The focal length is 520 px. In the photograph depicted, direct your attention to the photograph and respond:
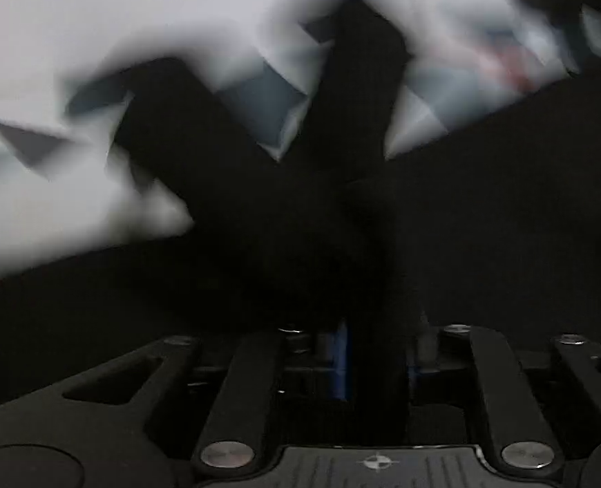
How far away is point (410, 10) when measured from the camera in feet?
1.834

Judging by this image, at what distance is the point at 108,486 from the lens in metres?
0.057

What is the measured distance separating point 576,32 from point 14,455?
0.697 metres

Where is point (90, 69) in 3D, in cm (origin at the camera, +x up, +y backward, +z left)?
(16.8, -47.1, 21.9)

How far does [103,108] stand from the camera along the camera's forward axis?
1.327ft

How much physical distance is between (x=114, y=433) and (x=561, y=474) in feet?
0.200

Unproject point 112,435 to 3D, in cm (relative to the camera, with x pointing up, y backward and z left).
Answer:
(-2.8, -6.7, 2.7)

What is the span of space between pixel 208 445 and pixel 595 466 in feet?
0.169

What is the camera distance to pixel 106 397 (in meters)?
0.084

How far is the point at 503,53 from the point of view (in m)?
0.485

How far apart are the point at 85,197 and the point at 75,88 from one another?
7.04 inches

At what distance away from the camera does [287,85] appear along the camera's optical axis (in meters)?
0.428

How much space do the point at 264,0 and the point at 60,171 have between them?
0.288 meters

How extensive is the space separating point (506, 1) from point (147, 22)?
1.522 feet

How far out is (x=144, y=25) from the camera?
0.468 meters

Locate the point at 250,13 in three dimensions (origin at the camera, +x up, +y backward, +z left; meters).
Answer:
(0.238, -0.500, 0.058)

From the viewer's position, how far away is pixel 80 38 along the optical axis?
17.71 inches

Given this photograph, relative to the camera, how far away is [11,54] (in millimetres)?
430
